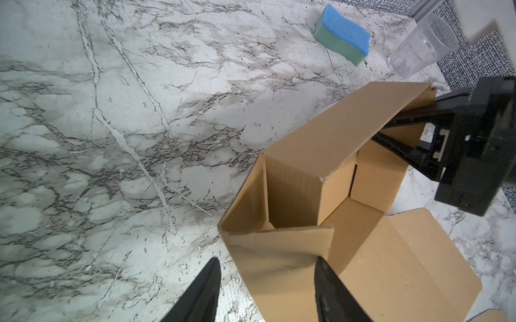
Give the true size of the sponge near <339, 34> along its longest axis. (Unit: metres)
0.114 metres

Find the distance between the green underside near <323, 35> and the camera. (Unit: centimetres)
34.5 centimetres

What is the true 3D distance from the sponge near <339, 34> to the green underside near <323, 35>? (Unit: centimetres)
2.9 centimetres

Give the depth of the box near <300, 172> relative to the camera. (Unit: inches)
3.8 inches

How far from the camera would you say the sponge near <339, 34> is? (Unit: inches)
13.3 inches

